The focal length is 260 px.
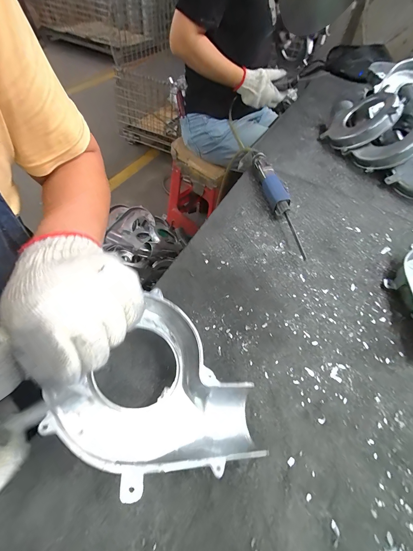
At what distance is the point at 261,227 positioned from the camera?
17.50 inches

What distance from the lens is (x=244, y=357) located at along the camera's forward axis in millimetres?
309

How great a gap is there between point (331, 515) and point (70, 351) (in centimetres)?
26.8

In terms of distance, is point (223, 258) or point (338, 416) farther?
point (223, 258)

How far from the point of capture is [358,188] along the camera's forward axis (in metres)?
0.55

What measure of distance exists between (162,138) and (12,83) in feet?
5.57

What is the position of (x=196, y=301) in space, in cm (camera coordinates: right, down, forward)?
(-1.3, 3.6, 34.8)

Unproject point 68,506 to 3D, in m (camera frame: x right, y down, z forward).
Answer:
(-0.119, 0.198, 0.221)

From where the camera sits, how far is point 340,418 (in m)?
0.28

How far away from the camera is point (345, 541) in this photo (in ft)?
0.72

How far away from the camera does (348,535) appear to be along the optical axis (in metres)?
0.22

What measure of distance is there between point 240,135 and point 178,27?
0.32 meters

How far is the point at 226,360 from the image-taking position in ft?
1.00

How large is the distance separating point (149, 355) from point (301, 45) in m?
1.12

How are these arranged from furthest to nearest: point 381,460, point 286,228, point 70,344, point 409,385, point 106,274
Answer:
point 286,228 > point 409,385 > point 381,460 > point 106,274 > point 70,344

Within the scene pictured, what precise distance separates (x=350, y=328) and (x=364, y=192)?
35.1 centimetres

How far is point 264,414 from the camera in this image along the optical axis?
0.27 meters

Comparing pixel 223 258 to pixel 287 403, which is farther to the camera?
pixel 223 258

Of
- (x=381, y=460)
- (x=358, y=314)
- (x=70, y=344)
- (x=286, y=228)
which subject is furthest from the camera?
(x=286, y=228)

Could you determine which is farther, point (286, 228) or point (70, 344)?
point (286, 228)

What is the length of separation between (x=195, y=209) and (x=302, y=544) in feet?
4.57

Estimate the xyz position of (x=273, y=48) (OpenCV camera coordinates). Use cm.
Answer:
(23.4, -78.7, 88.9)

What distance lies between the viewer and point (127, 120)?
1802 mm
